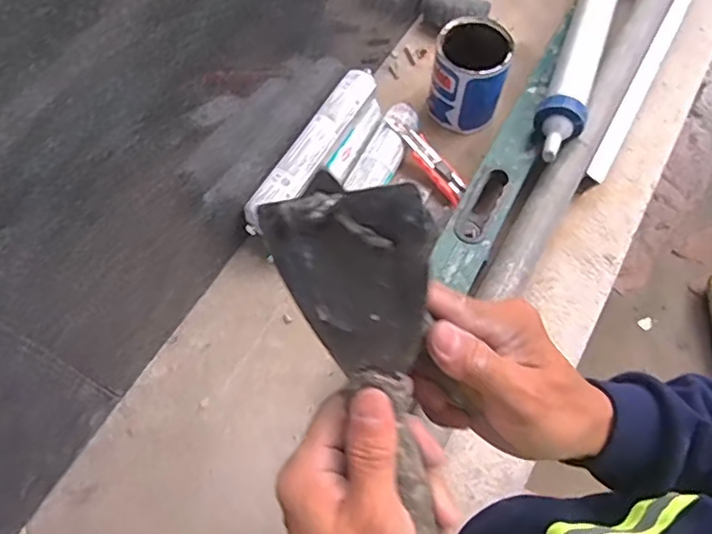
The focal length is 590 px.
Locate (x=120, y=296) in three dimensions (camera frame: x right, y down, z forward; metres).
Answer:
(-0.235, 0.029, 0.587)

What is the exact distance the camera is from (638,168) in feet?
2.748

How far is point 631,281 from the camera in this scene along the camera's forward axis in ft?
5.235

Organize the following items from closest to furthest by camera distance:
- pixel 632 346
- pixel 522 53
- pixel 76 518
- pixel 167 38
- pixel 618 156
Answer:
pixel 167 38 < pixel 76 518 < pixel 618 156 < pixel 522 53 < pixel 632 346

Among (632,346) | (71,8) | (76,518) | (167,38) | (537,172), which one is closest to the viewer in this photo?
(71,8)

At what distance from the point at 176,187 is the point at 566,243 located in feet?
1.665

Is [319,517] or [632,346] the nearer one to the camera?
[319,517]

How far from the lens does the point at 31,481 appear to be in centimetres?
60.3

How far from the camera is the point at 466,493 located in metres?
0.652

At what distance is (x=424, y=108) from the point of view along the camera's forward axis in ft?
2.853

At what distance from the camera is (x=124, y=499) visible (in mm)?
644

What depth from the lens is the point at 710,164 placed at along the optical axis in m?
1.789

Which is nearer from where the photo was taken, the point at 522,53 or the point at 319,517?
the point at 319,517

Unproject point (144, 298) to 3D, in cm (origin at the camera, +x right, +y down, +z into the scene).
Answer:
(-22.7, 3.4, 62.9)

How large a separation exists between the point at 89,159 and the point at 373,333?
0.302 m

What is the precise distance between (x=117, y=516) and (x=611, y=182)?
0.751 metres

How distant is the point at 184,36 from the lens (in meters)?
0.484

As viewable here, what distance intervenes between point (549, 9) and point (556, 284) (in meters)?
0.489

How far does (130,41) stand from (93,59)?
0.119 ft

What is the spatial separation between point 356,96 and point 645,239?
1192 millimetres

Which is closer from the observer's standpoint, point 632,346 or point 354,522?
point 354,522

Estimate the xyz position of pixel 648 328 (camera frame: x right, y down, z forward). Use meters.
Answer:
(0.776, 0.163, 1.557)

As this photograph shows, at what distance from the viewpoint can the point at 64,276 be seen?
0.494 meters
